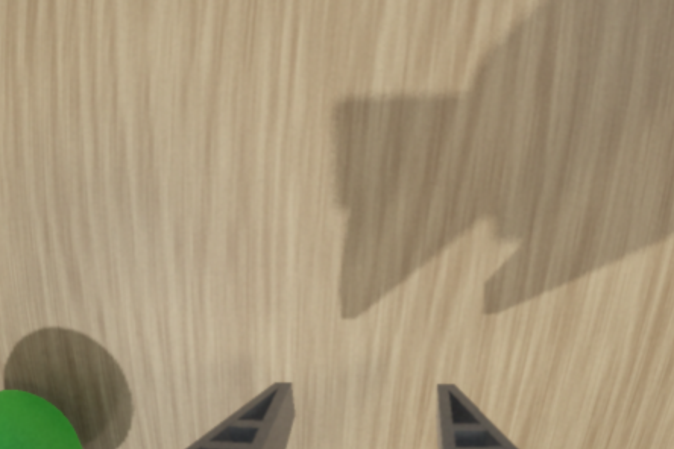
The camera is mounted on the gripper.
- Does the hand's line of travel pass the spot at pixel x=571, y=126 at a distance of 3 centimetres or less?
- No.
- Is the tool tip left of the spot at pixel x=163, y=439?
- No.
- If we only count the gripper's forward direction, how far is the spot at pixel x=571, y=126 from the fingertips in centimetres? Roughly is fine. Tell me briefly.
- 3 centimetres in the pointing direction.
